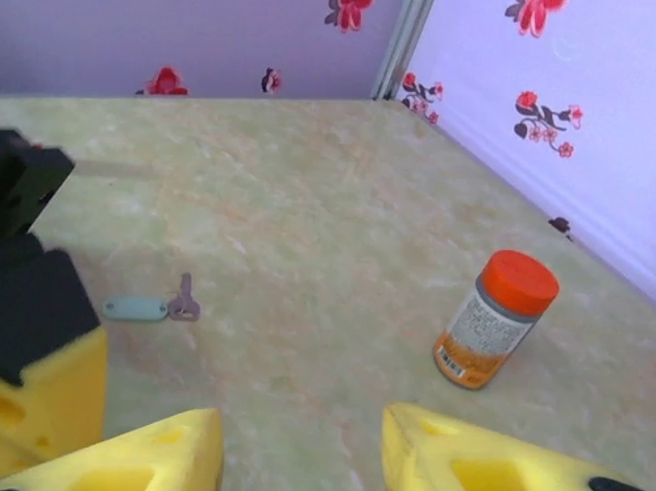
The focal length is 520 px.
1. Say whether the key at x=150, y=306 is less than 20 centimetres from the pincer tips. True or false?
false
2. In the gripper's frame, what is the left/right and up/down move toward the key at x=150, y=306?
left by 11.2 centimetres; down by 14.9 centimetres
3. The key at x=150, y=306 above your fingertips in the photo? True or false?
true
